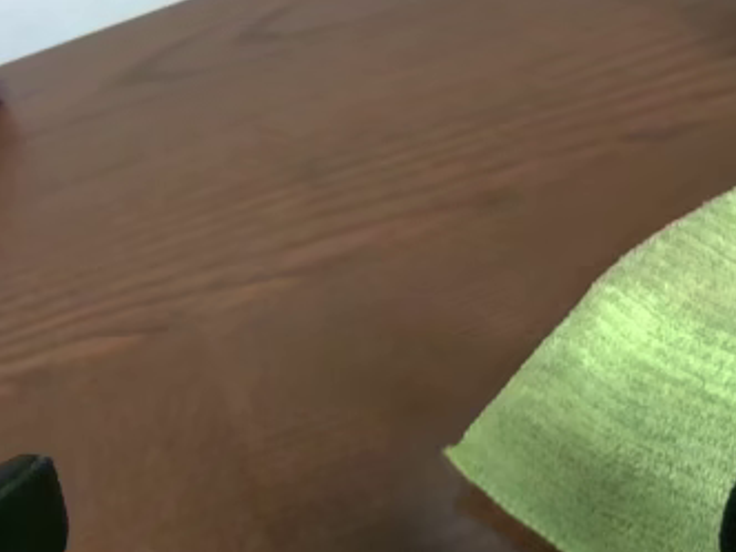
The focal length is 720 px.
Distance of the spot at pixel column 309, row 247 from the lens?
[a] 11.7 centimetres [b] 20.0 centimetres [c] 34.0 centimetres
[c] 34.0 centimetres
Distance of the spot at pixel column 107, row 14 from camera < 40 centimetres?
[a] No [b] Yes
[a] No
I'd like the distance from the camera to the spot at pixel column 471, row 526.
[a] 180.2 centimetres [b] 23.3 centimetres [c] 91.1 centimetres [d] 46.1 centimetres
[b] 23.3 centimetres
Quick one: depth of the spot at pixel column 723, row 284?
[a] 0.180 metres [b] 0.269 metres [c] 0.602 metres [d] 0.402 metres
[b] 0.269 metres
